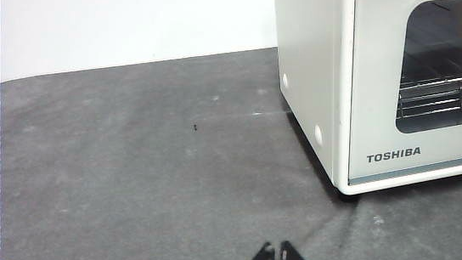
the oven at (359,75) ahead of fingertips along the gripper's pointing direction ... 13.0 cm.
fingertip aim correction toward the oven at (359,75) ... Right by 5.1 cm, then up by 3.8 cm.
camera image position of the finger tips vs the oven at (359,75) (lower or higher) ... Lower.
